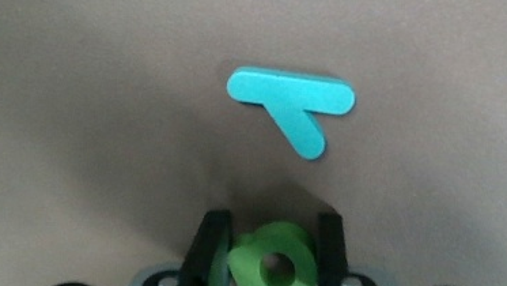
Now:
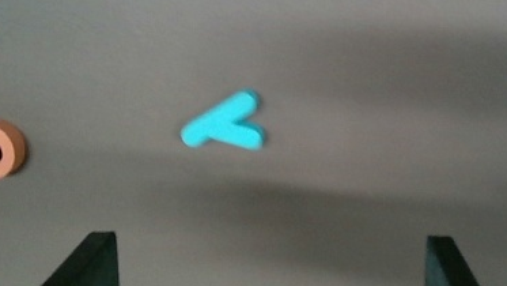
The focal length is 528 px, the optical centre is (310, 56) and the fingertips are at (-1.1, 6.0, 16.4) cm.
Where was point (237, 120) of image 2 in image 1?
[313, 111]
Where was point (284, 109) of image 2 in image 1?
[369, 139]
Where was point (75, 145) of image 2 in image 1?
out of view
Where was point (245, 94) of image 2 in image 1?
[343, 88]
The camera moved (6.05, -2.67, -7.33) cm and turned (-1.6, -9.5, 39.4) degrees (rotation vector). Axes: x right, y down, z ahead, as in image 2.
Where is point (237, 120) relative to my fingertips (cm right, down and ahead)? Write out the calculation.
Match in image 1: (313, 111)
Lens distortion: small
Without the rotation = (313, 111) rotated by (1.6, 9.5, -39.4) degrees = (425, 54)
Parallax in x = 425 - 237 = 188 px
Pixels from centre = 425 - 310 = 115 px
Depth = (focal length × move right - pixels from centre × move ahead) / parallax = (528 × 6.05 - 115 × (-7.33)) / 188 = (3194.4 - (-842.95)) / 188 = 4037.35 / 188 = 21.5 cm
Right of the camera = (x - centre x) × depth / focal length = (237 - 310) × 21.5 / 528 = -3.0 cm
Down from the camera = (y - centre y) × depth / focal length = (120 - 56) × 21.5 / 528 = 2.6 cm
From the fingertips = (right, down, depth) - fingertips = (-3.0, 2.6, 21.5) - (-1.1, 6.0, 16.4) = (-1.9, -3.4, 5.1) cm
Is that point where the fingertips would close? no
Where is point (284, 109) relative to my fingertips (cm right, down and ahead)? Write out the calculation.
Match in image 1: (369, 139)
Lens distortion: small
Without the rotation = (369, 139) rotated by (1.6, 9.5, -39.4) degrees = (490, 40)
Parallax in x = 490 - 284 = 206 px
Pixels from centre = 490 - 310 = 180 px
Depth = (focal length × move right - pixels from centre × move ahead) / parallax = (528 × 6.05 - 180 × (-7.33)) / 206 = (3194.4 - (-1319.4)) / 206 = 4513.8 / 206 = 21.9 cm
Right of the camera = (x - centre x) × depth / focal length = (284 - 310) × 21.9 / 528 = -1.1 cm
Down from the camera = (y - centre y) × depth / focal length = (109 - 56) × 21.9 / 528 = 2.2 cm
From the fingertips = (right, down, depth) - fingertips = (-1.1, 2.2, 21.9) - (-1.1, 6.0, 16.4) = (0.0, -3.8, 5.5) cm
Is that point where the fingertips would close? no
